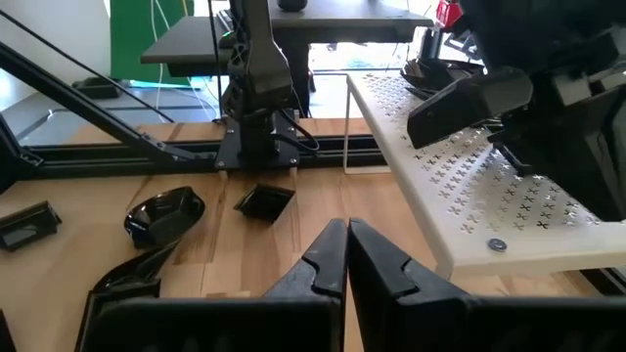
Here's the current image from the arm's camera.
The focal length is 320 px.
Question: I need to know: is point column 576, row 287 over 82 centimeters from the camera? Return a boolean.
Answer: False

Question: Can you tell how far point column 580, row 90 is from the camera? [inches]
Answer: 6.4 inches

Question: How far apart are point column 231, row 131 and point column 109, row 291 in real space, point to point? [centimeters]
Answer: 31.5 centimeters

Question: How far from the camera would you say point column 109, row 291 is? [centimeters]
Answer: 29.7 centimeters

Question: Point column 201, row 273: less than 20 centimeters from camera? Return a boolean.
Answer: False

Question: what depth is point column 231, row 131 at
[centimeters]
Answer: 54.6 centimeters

